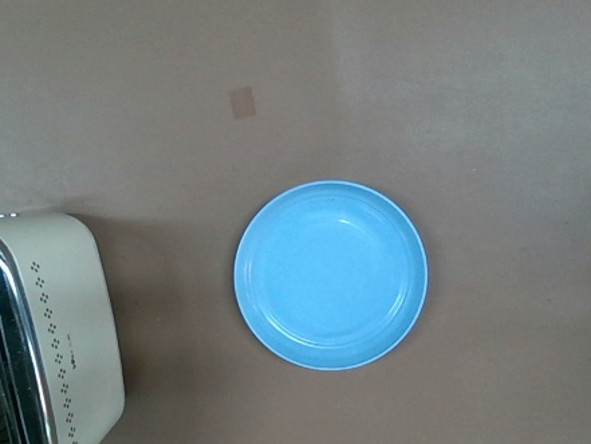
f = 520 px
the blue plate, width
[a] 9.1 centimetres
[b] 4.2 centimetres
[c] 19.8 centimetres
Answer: [c] 19.8 centimetres
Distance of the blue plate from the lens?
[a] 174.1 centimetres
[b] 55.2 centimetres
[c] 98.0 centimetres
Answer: [b] 55.2 centimetres
